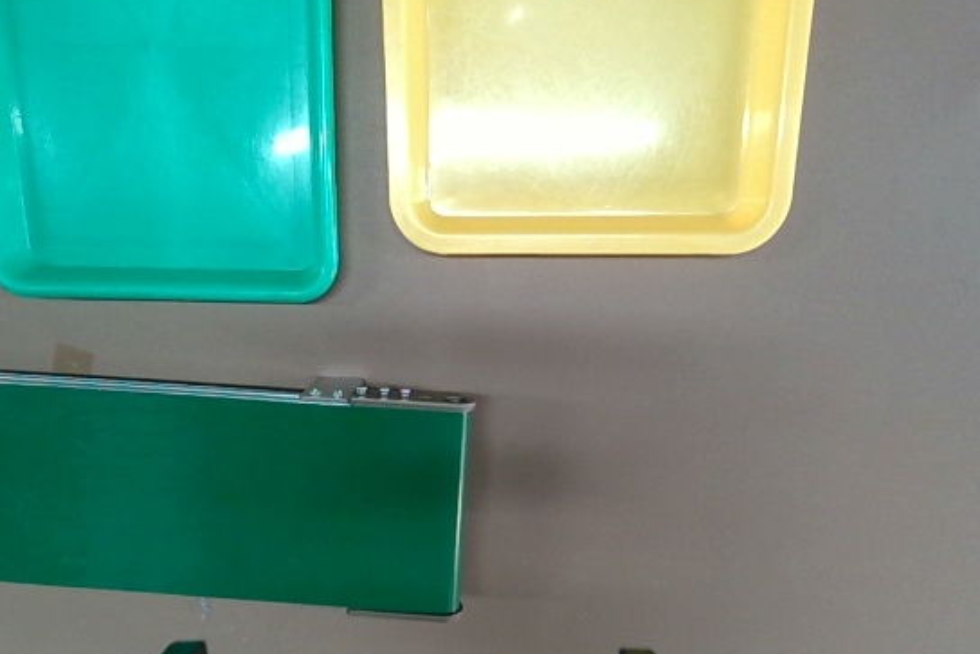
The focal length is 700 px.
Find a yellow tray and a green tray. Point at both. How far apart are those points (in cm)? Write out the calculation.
Yellow tray: pixel (579, 114), depth ≈ 46.9 cm
Green tray: pixel (146, 114), depth ≈ 48.1 cm
Difference across the image ≈ 29.9 cm
Depth difference = 48.1 − 46.9 = 1.2 cm
Total distance = √(difference across the image² + depth difference²) = √(29.9² + 1.2²) = 29.9 cm
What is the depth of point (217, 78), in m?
0.473
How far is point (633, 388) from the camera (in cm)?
51.8
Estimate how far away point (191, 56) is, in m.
0.470
